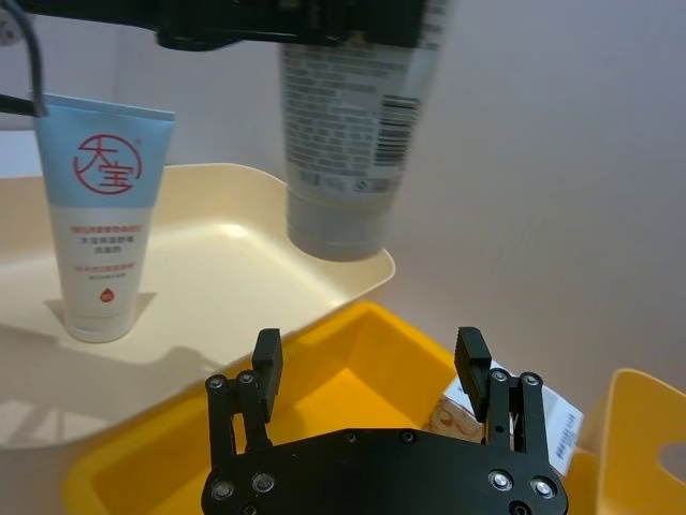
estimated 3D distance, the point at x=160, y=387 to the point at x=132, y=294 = 7.2 centimeters
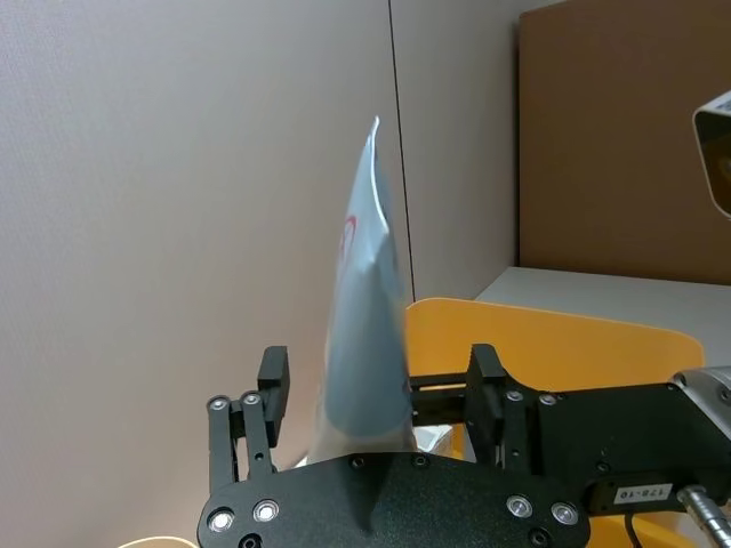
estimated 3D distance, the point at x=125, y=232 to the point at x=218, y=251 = 8.0 centimeters
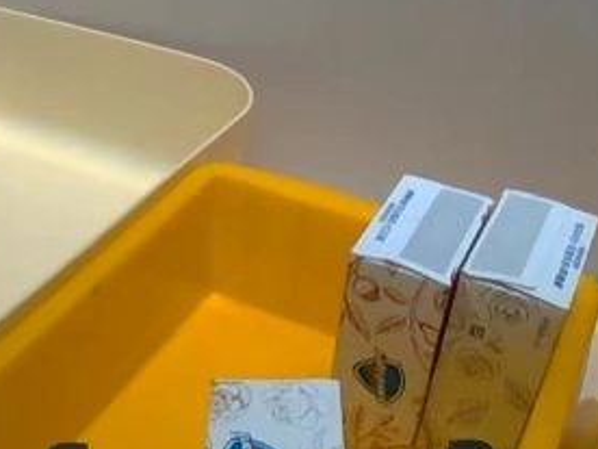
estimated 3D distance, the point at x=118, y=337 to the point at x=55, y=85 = 22.9 centimeters
